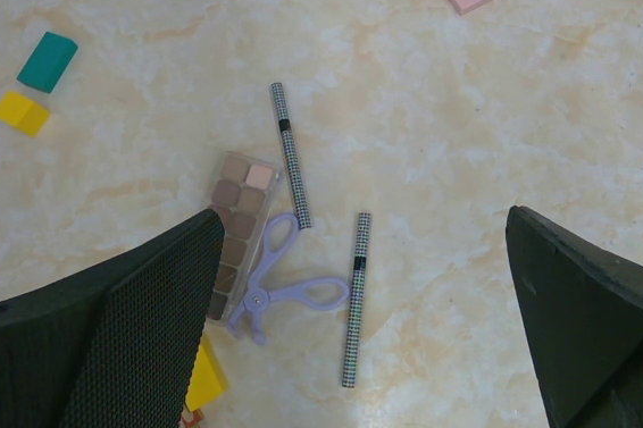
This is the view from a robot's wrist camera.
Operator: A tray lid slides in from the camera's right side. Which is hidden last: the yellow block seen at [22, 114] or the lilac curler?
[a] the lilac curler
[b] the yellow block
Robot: b
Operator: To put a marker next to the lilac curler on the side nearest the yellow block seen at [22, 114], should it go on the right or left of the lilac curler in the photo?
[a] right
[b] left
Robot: b
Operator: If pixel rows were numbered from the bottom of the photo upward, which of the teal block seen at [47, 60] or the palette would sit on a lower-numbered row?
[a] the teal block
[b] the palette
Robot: b
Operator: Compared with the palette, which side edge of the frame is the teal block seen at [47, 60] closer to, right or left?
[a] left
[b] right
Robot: a
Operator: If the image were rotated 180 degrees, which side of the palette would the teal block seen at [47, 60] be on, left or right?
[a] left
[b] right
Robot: b
